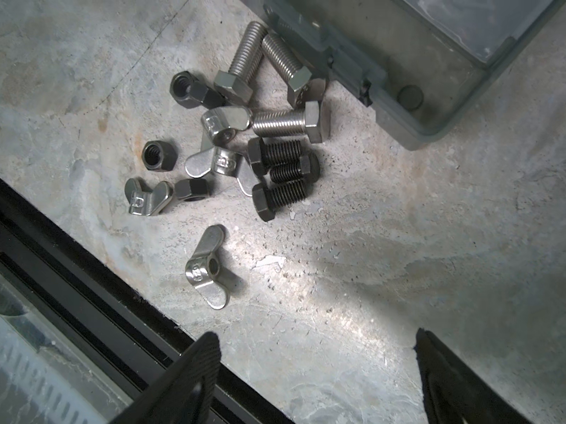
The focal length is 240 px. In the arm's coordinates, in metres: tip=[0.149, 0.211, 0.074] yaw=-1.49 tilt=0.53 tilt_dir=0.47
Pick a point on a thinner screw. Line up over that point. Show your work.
Thinner screw: pixel (269, 155)
Spot straight below the gripper: (333, 290)
Gap right in the picture ≈ -0.039 m
Gap up in the picture ≈ 0.084 m
Picture right, in the arm's axes = (cos(yaw), sin(yaw)) = (cos(-1.49), sin(-1.49)) = (0.081, -0.997)
Picture up, in the arm's axes = (-sin(yaw), cos(yaw)) = (0.997, 0.081)
Move = gap right × picture right + gap up × picture up = -0.039 × (0.081, -0.997) + 0.084 × (0.997, 0.081) = (0.081, 0.046) m
Goal = tip + move = (0.149, 0.211) + (0.081, 0.046) = (0.230, 0.257) m
Length of the move = √(0.081² + 0.046²) = 0.093 m
Already lined up (within 0.02 m)? 0.093 ≥ 0.02, so no
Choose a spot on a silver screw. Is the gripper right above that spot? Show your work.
Silver screw: pixel (307, 121)
Spot straight below the gripper: (333, 290)
Gap right in the picture ≈ -0.012 m
Gap up in the picture ≈ 0.100 m
Picture right, in the arm's axes = (cos(yaw), sin(yaw)) = (cos(-1.49), sin(-1.49)) = (0.081, -0.997)
Picture up, in the arm's axes = (-sin(yaw), cos(yaw)) = (0.997, 0.081)
Move = gap right × picture right + gap up × picture up = -0.012 × (0.081, -0.997) + 0.100 × (0.997, 0.081) = (0.099, 0.020) m
Goal = tip + move = (0.149, 0.211) + (0.099, 0.020) = (0.248, 0.231) m
Length of the move = √(0.099² + 0.020²) = 0.101 m
Lined up (within 0.02 m)? 0.101 ≥ 0.02, so no
